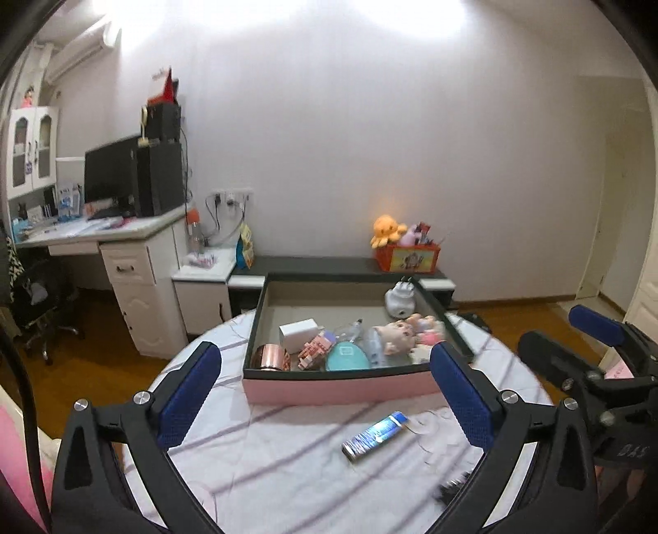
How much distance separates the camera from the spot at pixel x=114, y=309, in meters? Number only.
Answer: 1.380
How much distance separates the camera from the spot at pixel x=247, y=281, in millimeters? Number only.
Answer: 1129
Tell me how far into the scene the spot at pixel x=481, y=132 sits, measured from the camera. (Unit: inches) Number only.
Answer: 46.5
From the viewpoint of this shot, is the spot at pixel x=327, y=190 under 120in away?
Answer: Yes.
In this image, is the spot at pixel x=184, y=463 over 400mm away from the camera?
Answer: No.
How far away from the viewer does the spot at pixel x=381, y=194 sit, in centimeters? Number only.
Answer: 132.9
